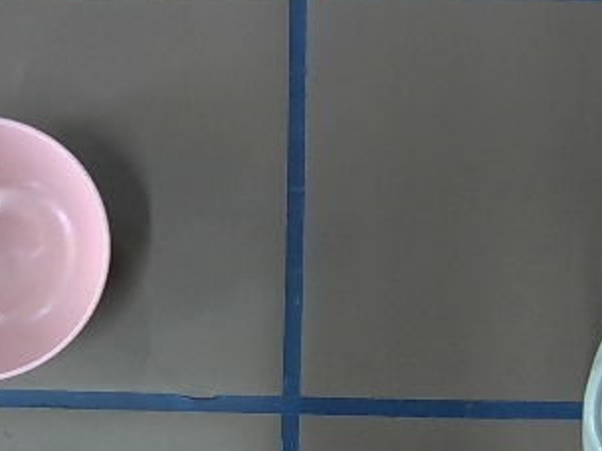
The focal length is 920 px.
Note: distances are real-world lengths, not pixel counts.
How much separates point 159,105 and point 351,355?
0.586 ft

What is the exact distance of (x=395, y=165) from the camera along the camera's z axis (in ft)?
1.719

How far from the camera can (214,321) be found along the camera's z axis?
20.16 inches

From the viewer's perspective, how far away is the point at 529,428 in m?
0.514

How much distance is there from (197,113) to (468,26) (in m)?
0.162

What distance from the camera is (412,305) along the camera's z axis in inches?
20.36

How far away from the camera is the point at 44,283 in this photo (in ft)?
1.653

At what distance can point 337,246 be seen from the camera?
0.518 meters

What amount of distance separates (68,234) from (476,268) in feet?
0.751

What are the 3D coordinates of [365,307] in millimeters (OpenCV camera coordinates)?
(36, 46, 516)

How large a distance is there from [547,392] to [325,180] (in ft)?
0.561

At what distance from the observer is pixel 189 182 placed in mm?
518

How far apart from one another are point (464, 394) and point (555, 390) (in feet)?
0.166

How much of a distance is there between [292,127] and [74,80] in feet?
0.418

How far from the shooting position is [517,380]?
51.6cm

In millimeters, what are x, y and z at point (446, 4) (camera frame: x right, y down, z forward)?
(83, -126, 533)

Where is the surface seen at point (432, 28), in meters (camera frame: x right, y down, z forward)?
(0.075, -0.112, 0.531)

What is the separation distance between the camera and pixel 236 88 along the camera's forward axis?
52.4 cm
